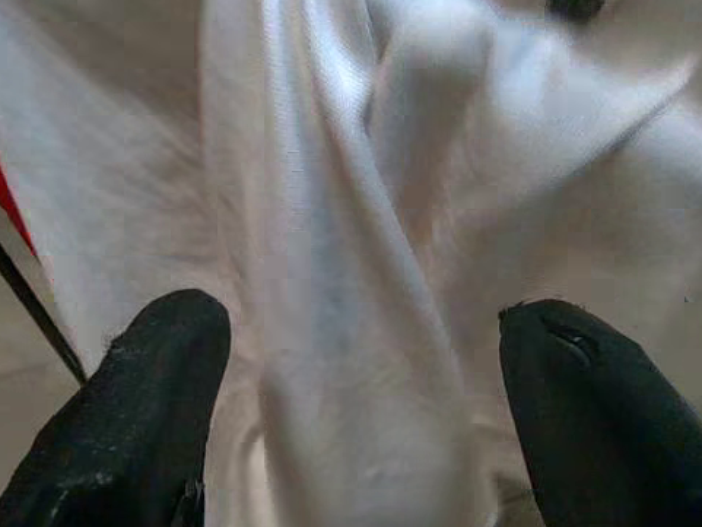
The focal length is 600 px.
- camera depth of point [580, 359] (m): 0.079
- 3D dist point [584, 389] to point [505, 332] (m): 0.031
- camera-to-point [567, 313] distance (m): 0.092
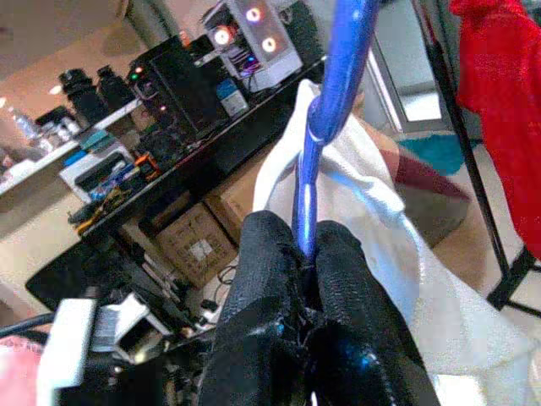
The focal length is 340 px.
- camera depth of point [93, 227] (m): 1.199
- 3D dist point [519, 271] to point [457, 128] (m): 0.450
- camera-to-point [527, 60] distance (m): 0.474
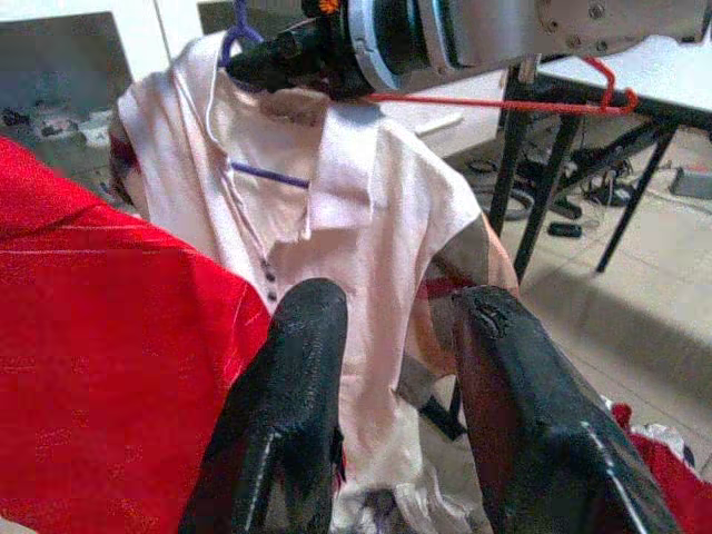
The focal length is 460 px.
- camera depth of point [138, 225] (m): 0.189
- 3D dist point [138, 225] to point [336, 218] (m): 0.154
- camera-to-point [336, 218] distance (m): 0.322
